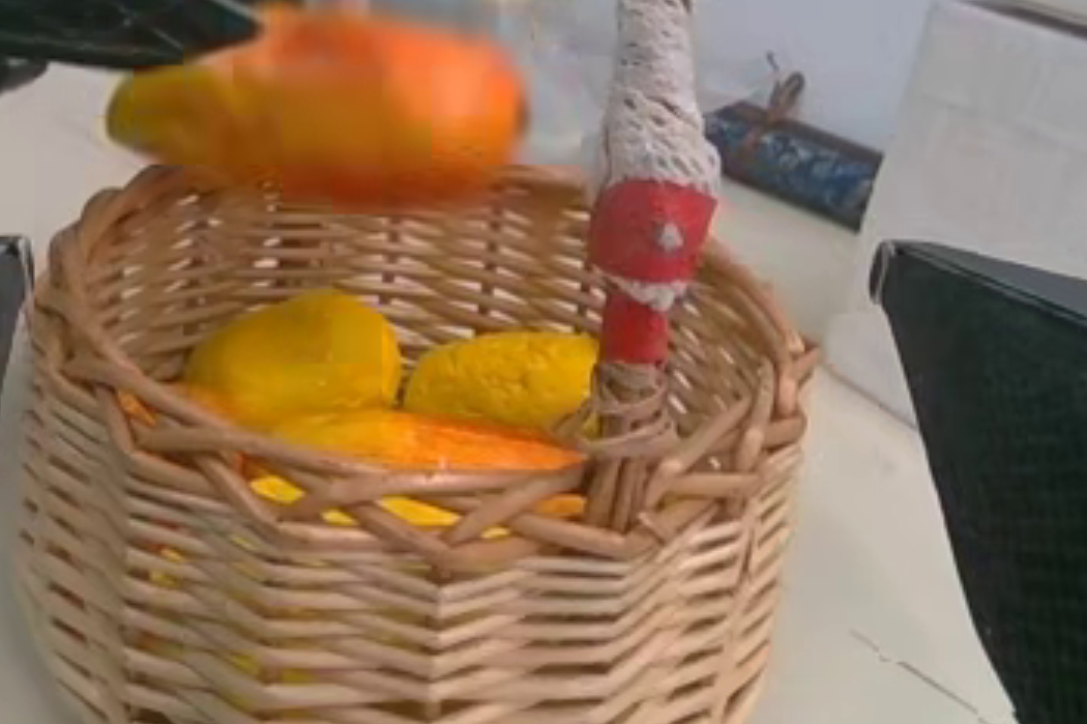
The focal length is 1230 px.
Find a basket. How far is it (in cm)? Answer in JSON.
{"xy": [352, 688], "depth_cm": 23.4}
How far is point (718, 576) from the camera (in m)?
0.24
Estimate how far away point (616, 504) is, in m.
0.22
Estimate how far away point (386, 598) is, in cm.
22.4
